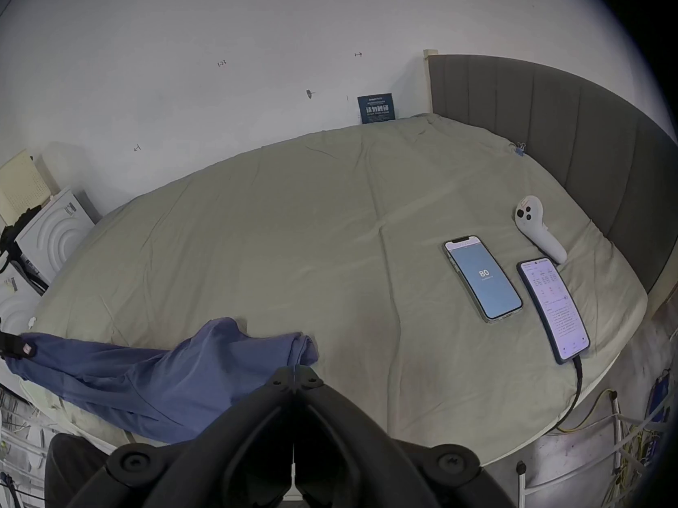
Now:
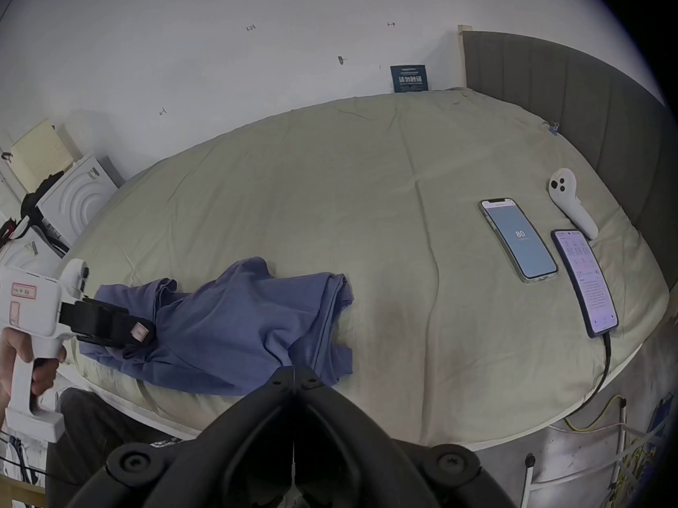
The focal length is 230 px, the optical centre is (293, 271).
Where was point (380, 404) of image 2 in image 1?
hidden
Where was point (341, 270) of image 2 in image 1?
[307, 328]
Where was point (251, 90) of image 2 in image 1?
[222, 126]
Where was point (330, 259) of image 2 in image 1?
[296, 315]
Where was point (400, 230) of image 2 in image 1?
[363, 282]
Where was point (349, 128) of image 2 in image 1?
[317, 168]
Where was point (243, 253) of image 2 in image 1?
[216, 310]
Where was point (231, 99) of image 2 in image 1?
[204, 135]
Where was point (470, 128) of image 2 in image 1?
[436, 160]
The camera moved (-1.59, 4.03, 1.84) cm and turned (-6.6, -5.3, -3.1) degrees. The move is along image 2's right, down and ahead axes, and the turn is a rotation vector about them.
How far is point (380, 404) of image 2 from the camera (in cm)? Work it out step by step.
Same point in image 1: hidden, so can't triangulate
Estimated depth ≈ 17.3 cm
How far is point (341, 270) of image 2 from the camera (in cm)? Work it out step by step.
Same point in image 1: (307, 328)
Lens distortion: small
With the camera's turn undone = (307, 328) rotated by (6.6, 5.3, 3.1) degrees = (326, 302)
Disparity in y = 302 − 270 = 32 px
Pixels from centre = 302 − 271 = 31 px
Depth = (focal length × move down − pixels from centre × move ahead) / disparity = (230 × 4.03 − 31 × 1.84) / 32 = (926.9 − 57.04) / 32 = 869.86 / 32 = 27.2 cm
